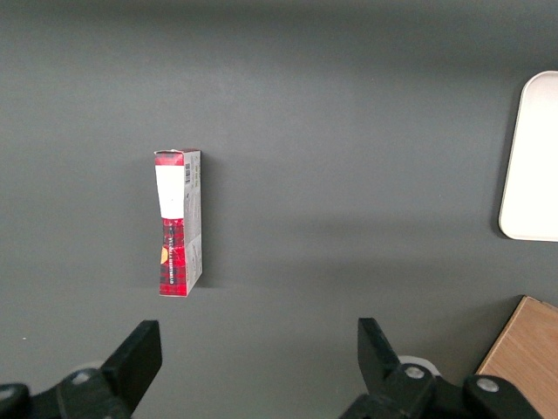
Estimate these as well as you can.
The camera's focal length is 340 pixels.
If you measured from the camera, would pixel x=203, y=15 or pixel x=261, y=370 be closer?

pixel x=203, y=15

Could you work out the distance between pixel x=527, y=207 and pixel x=9, y=155? Give it in cm.

81.5 cm

How far away does pixel x=50, y=219 sit from the point where this was shot? Give it in cm.

53.5 cm

Can you tell how far pixel x=145, y=99 is from the camera? Give it in cm.

49.9 cm

What distance is pixel x=9, y=155 from the camera at? Give it in cm.

51.4 cm

